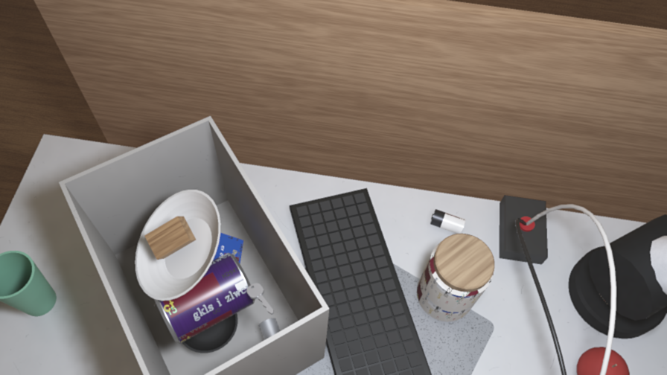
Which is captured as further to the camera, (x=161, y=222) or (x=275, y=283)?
(x=275, y=283)

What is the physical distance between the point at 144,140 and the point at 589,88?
875mm

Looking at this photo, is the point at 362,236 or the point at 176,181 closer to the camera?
the point at 176,181

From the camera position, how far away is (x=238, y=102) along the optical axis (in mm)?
1098

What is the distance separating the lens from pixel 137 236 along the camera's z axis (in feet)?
2.934

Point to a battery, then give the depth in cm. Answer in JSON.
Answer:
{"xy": [447, 222], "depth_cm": 92.9}

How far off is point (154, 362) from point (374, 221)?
392 millimetres

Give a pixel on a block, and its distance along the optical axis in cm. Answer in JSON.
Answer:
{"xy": [170, 237], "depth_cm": 72.1}

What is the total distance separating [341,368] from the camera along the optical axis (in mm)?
817

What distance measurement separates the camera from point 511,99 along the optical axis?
3.215ft

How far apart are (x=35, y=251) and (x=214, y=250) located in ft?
1.266

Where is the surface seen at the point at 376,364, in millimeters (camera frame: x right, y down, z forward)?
(60, 246, 825)

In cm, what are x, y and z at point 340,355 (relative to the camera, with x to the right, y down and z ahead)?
(1.0, 23.4, 82.6)

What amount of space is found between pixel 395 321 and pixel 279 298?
173 mm

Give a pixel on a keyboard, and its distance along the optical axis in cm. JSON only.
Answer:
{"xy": [357, 287], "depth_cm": 88.0}

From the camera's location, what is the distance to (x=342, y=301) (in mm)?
865

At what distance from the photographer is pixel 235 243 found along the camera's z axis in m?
0.840

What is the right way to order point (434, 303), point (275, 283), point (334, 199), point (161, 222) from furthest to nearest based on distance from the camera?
point (334, 199) → point (275, 283) → point (434, 303) → point (161, 222)

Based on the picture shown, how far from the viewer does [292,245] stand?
3.038ft

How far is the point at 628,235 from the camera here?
0.800m

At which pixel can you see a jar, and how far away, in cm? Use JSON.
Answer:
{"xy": [455, 277], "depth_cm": 76.3}
